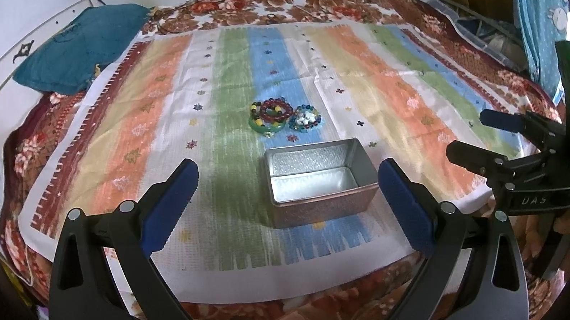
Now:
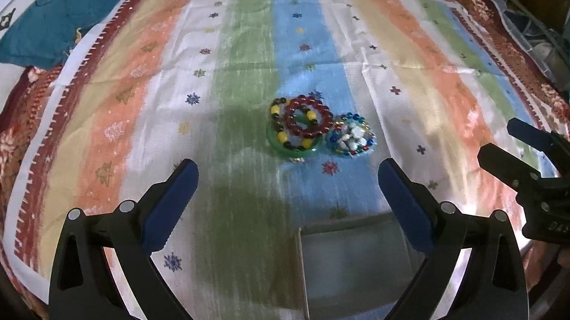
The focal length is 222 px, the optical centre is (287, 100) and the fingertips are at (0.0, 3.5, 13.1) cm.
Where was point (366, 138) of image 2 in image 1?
[315, 118]
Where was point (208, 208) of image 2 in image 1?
[211, 162]
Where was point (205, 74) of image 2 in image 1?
[205, 93]
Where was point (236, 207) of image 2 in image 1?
[230, 161]
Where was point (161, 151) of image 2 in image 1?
[177, 137]
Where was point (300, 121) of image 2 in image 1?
[270, 113]
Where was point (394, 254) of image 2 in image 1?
[346, 190]
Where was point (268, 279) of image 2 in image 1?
[252, 204]
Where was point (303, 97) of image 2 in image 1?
[272, 99]
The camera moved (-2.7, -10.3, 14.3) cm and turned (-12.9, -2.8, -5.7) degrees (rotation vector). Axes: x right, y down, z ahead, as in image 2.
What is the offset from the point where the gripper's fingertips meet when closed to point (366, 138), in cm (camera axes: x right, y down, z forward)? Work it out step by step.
Match in image 1: (315, 118)
Lens distortion: small
Without the rotation = (315, 118) rotated by (12.9, 2.8, 5.7) degrees = (327, 71)
Parallax in y = 71 - 138 = -67 px
Pixels from centre = 71 - 100 = -29 px
Depth = (focal length · move down - pixels from centre · move ahead) / parallax = (222 · (-10.3) - (-29) · 14.3) / (-67) = (-2286.6 - (-414.7)) / (-67) = -1871.9 / (-67) = 27.9 cm
Right of the camera ≈ 10.4 cm
Down from the camera ≈ 5.1 cm
Offset = (right, down, depth) - fingertips = (10.4, 5.1, 27.9) - (0.0, 3.5, 13.1) = (10.4, 1.6, 14.8) cm
Between the fingers? no
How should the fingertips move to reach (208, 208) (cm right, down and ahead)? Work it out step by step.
Match in image 1: (211, 162)
Lens distortion: too large to triangulate
Depth ≈ 21.9 cm
Right of the camera ≈ -9.0 cm
Down from the camera ≈ 12.2 cm
Offset = (right, down, depth) - fingertips = (-9.0, 12.2, 21.9) - (0.0, 3.5, 13.1) = (-9.0, 8.7, 8.8) cm
Between the fingers? no
